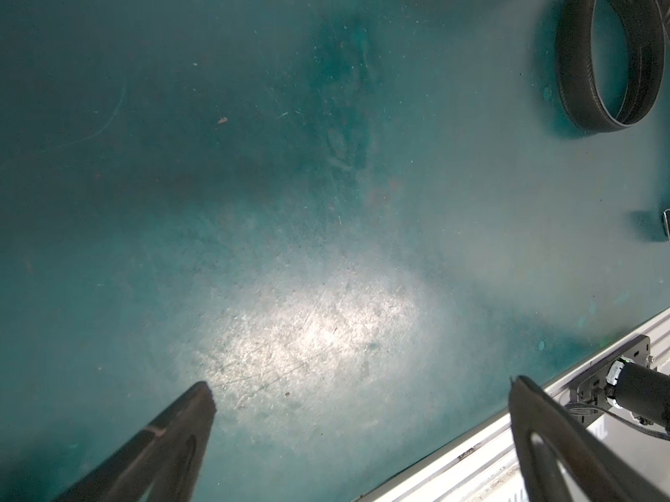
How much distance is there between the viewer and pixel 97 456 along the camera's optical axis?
0.612ft

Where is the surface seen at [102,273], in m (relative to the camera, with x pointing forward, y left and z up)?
(0.177, 0.138, -0.012)

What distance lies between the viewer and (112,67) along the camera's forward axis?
16.9 cm

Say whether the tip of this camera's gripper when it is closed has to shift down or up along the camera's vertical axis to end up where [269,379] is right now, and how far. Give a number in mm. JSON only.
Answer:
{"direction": "down", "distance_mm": 43}

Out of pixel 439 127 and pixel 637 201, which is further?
pixel 637 201

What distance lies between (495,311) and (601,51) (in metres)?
0.339

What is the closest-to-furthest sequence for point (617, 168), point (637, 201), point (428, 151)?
point (428, 151) < point (617, 168) < point (637, 201)

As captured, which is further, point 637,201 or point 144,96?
point 637,201

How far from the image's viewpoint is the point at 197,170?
7.43 inches

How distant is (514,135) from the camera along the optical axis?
288 millimetres

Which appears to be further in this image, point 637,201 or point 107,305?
point 637,201

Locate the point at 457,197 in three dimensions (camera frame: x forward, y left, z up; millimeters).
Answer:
(268, -120, 50)

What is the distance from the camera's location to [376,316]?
0.248 metres

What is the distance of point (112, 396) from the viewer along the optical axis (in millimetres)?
186

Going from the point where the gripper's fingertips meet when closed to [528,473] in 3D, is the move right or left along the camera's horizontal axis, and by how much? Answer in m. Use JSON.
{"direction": "right", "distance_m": 0.052}

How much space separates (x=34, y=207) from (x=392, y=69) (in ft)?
0.830

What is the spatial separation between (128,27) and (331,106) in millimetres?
128

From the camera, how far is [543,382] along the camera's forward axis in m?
0.349

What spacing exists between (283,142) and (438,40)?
0.559 feet

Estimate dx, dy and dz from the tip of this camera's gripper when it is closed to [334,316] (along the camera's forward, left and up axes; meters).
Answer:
(0.138, 0.006, -0.001)

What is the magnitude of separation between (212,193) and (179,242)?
37 millimetres

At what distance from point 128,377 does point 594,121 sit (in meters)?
0.495

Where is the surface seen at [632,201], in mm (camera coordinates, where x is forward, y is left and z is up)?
(386, -440, 68)

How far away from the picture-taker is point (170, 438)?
0.249 feet

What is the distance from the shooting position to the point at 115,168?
0.174 metres

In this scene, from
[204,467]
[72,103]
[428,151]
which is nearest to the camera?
[72,103]

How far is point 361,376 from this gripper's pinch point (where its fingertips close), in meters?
0.163
